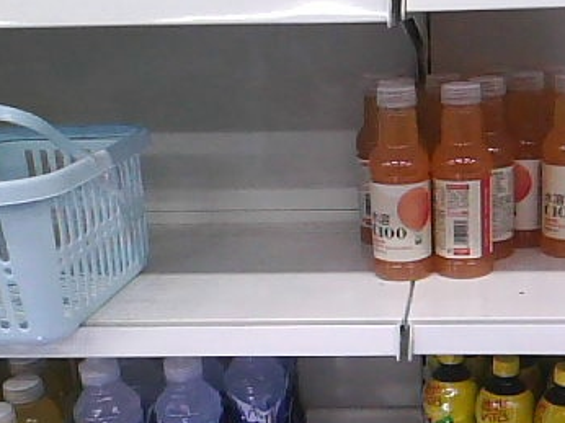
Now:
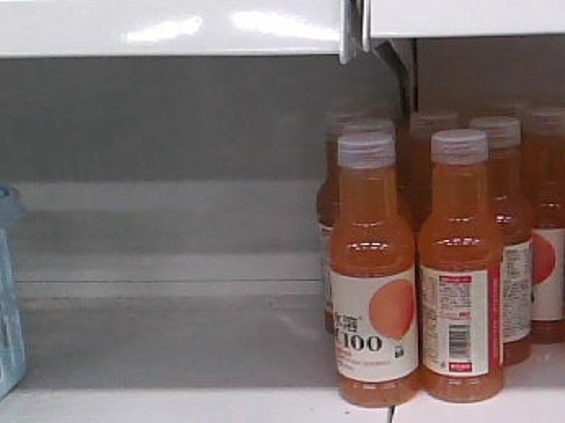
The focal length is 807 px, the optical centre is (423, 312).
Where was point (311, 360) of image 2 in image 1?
[352, 257]
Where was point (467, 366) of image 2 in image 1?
[466, 251]
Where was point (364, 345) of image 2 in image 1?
[394, 234]
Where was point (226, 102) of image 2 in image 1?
[286, 70]
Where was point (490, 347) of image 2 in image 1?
[483, 238]
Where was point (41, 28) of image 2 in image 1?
[203, 6]
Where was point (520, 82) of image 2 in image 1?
[508, 55]
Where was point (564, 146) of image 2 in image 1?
[537, 99]
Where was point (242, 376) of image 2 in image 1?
[303, 266]
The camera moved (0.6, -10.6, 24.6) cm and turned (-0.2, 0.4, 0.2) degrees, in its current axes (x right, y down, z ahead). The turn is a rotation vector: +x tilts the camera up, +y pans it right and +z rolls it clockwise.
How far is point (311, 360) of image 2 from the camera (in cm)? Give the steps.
Same point in image 1: (352, 257)
Lens distortion: small
With the camera's turn undone = (352, 257) rotated by (0.2, -0.4, -0.2) degrees = (346, 254)
Shift in y = 254 - 360 = -106 px
Pixels from centre = 254 - 312 = -58 px
Depth = (focal length * move down - pixels from centre * move ahead) / shift = (807 * (-10.6) - (-58) * 24.6) / (-106) = (-8554.2 - (-1426.8)) / (-106) = -7127.4 / (-106) = 67.2 cm
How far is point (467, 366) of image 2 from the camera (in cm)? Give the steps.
Same point in image 1: (466, 251)
Lens distortion: small
With the camera's turn undone = (466, 251) rotated by (0.2, -0.4, -0.2) degrees = (460, 248)
Shift in y = 248 - 366 = -118 px
Pixels from centre = 248 - 312 = -64 px
Depth = (focal length * move down - pixels from centre * move ahead) / shift = (807 * (-10.6) - (-64) * 24.6) / (-118) = (-8554.2 - (-1574.4)) / (-118) = -6979.8 / (-118) = 59.2 cm
